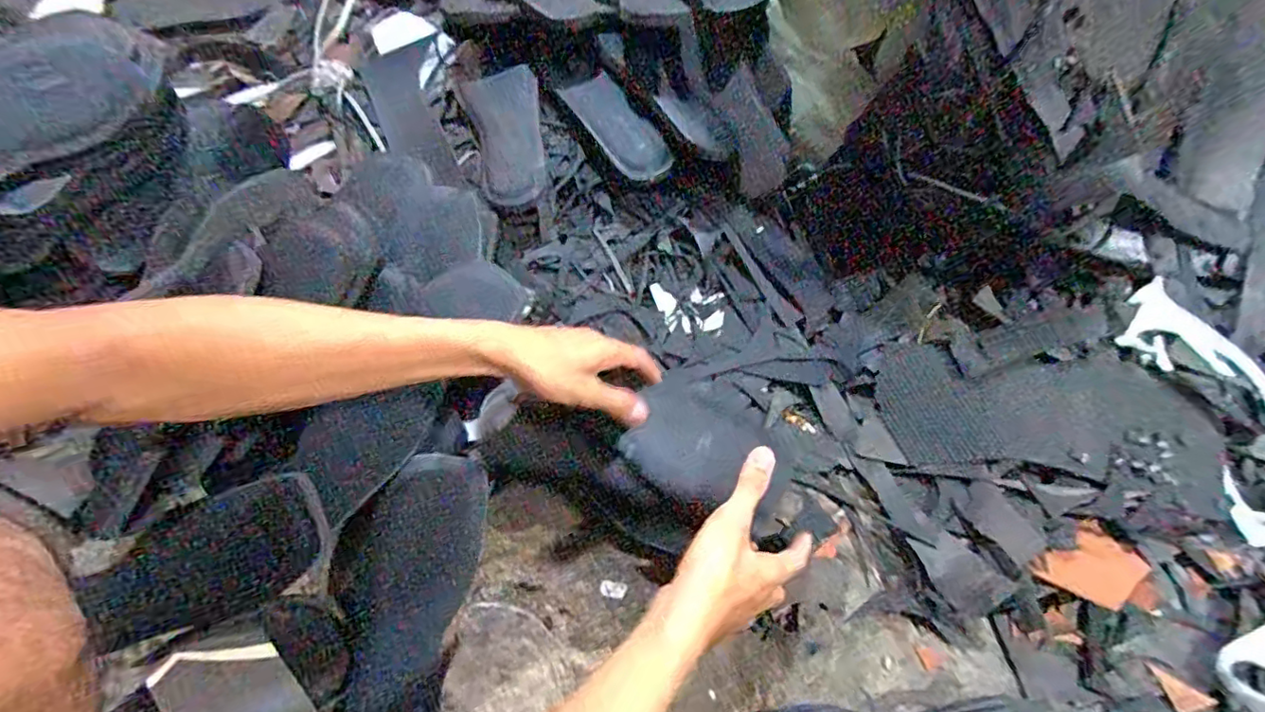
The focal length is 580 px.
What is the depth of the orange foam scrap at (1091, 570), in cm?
49.2
